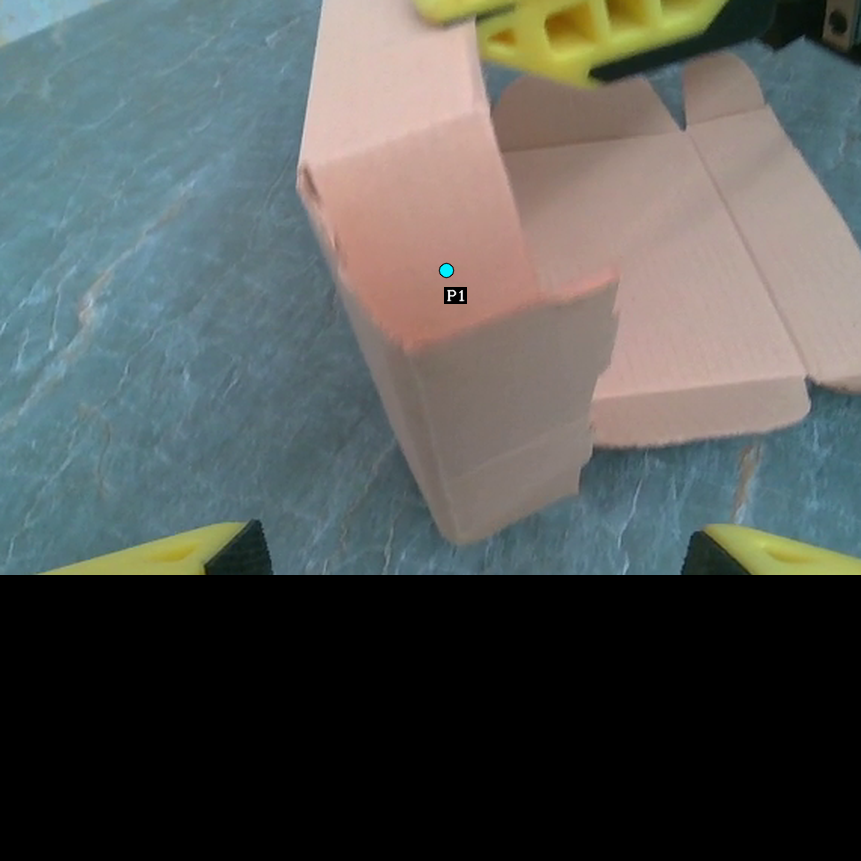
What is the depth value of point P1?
11.2 centimeters
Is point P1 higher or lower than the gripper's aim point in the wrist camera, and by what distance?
Up: 3.4 centimeters
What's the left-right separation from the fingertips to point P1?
Left: 0.6 centimeters
